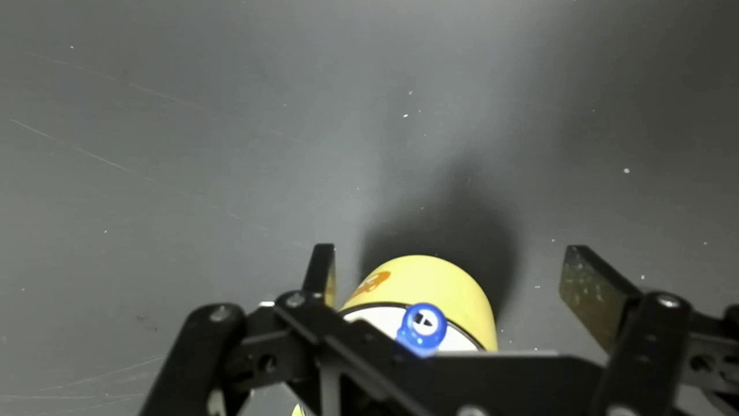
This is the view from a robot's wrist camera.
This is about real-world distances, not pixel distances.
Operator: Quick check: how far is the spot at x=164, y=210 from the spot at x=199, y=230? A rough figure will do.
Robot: About 30 millimeters.
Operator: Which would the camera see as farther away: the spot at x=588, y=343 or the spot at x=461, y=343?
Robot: The spot at x=588, y=343.
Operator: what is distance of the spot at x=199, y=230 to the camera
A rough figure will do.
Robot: About 296 millimeters.
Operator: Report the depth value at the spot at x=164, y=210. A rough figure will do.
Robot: About 299 millimeters.
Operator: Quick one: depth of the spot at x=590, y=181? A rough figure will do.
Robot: About 227 millimeters.
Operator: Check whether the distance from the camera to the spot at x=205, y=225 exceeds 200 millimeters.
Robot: Yes.
